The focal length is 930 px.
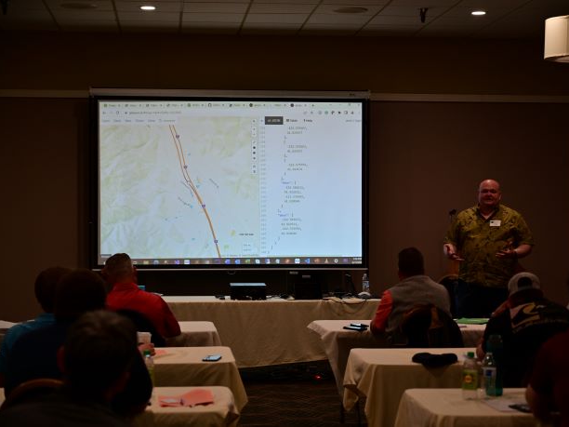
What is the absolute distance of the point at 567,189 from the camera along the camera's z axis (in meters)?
9.85

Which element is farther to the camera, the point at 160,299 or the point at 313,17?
the point at 313,17

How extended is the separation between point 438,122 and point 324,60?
4.45 ft

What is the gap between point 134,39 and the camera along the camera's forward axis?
9366mm

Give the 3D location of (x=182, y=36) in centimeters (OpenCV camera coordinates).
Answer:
(-104, -180, 941)

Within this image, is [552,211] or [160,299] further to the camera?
[552,211]

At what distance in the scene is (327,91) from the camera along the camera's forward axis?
30.6 feet

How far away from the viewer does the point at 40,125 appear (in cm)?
926

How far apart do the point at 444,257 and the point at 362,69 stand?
2.15 m

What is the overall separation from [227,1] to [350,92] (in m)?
1.78

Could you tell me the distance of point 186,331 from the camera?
641cm

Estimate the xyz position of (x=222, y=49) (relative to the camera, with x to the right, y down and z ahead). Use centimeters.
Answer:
(-63, -167, 945)

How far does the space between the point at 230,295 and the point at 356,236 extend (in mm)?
1489

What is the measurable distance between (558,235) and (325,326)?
13.3 ft

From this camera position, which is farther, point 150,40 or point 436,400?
point 150,40

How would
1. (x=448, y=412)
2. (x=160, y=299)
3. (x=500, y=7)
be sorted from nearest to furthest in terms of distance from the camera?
(x=448, y=412)
(x=160, y=299)
(x=500, y=7)

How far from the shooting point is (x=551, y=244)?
980 centimetres

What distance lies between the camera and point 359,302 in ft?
27.2

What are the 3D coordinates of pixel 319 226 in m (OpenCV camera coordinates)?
(0.35, 0.13, 9.30)

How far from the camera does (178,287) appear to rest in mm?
9364

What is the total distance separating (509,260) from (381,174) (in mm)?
1812

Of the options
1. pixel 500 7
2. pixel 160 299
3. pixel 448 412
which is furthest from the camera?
pixel 500 7

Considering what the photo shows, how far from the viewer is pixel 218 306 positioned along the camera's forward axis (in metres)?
8.24
